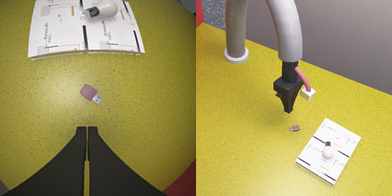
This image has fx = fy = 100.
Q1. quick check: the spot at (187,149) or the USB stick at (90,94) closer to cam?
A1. The USB stick at (90,94)

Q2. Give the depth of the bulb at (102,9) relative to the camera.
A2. 0.103 m

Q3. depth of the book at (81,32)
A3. 0.124 m

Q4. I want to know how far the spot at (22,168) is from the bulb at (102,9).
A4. 0.313 m

